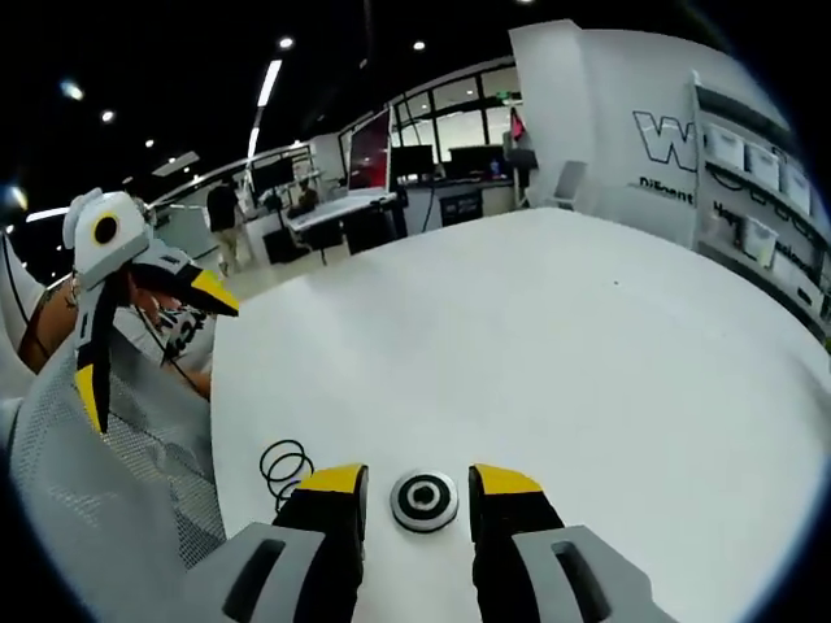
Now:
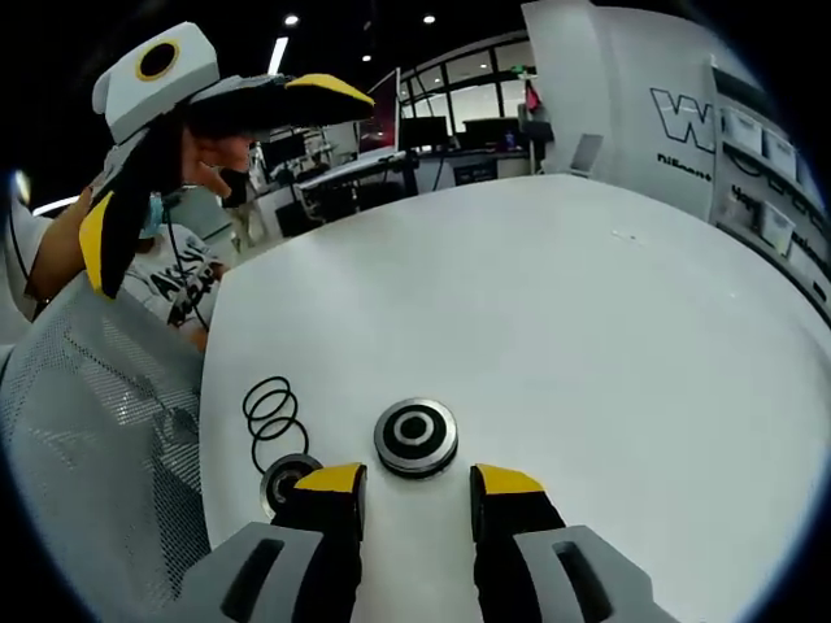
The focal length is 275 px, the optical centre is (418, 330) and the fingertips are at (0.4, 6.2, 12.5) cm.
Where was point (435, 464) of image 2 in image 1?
[442, 522]
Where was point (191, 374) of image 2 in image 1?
[199, 426]
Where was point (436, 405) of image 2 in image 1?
[442, 475]
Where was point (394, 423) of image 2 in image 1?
[407, 491]
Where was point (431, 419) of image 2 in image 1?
[438, 488]
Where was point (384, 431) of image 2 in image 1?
[399, 496]
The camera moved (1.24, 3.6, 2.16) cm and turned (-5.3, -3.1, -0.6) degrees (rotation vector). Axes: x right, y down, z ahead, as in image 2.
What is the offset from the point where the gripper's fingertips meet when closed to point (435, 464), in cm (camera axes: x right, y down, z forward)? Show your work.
In image 1: (442, 522)
Lens distortion: too large to triangulate
Depth: about 11.7 cm
Right of the camera: about 0.8 cm
Down from the camera: about 6.2 cm
Offset = (right, down, depth) - fingertips = (0.8, 6.2, 11.7) - (0.4, 6.2, 12.5) = (0.4, 0.0, -0.8) cm
Would closing now pinch that exact spot? yes
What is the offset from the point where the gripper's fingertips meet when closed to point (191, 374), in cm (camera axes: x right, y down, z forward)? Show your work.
In image 1: (199, 426)
Lens distortion: large, but it mostly cancels out here
Corrected for the turn = (199, 426) rotated by (5.3, 3.1, 0.6) degrees = (227, 393)
Disparity in x = 227 - 191 = 36 px
Pixels from centre = 227 - 418 = -191 px
Depth = (focal length * move right - pixels from centre * move ahead) / disparity = (275 * 1.24 - (-191) * 2.16) / 36 = (341 - (-412.56)) / 36 = 753.56 / 36 = 20.9 cm
Right of the camera: about -23.4 cm
Down from the camera: about 4.5 cm
Offset = (right, down, depth) - fingertips = (-23.4, 4.5, 20.9) - (0.4, 6.2, 12.5) = (-23.8, -1.7, 8.4) cm
Would closing now pinch that exact spot? no
